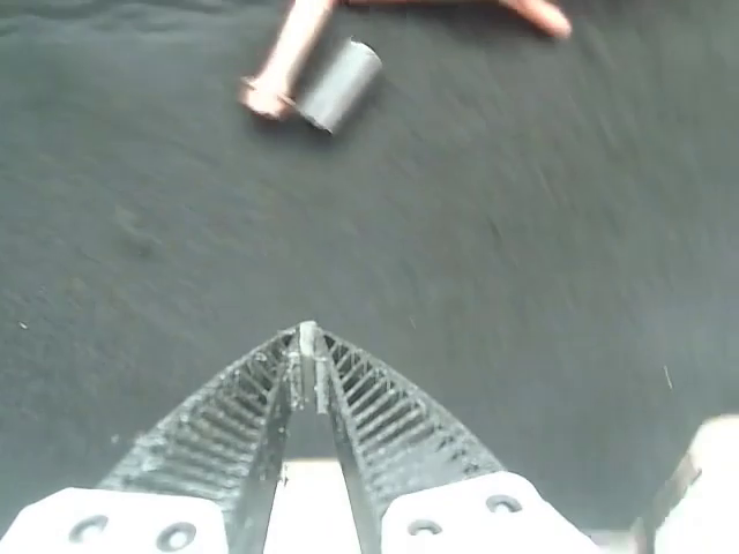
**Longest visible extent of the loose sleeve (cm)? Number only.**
3.8

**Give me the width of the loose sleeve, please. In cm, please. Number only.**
1.9

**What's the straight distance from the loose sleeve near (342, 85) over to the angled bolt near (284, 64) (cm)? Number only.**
2.4

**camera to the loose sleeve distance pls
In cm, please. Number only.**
20.7

